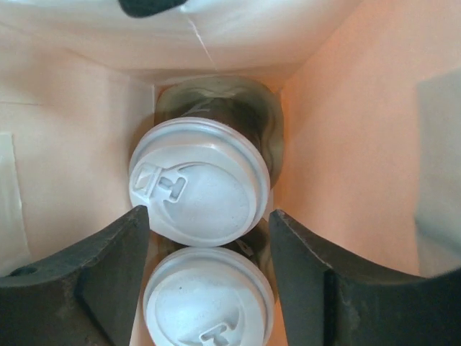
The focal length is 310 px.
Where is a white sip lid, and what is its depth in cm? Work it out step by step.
Position in the image: (198, 167)
Opposite edges: (173, 240), (223, 124)
Size in pixels = sqrt((223 - 173)^2 + (240 - 124)^2) = 126 px
Actual size ≈ 6.5 cm
Depth = focal length * actual size / size in pixels = 310 * 6.5 / 126 = 16.0 cm
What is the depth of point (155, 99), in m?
0.199
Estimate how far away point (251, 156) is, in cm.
15.8
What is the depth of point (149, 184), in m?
0.159
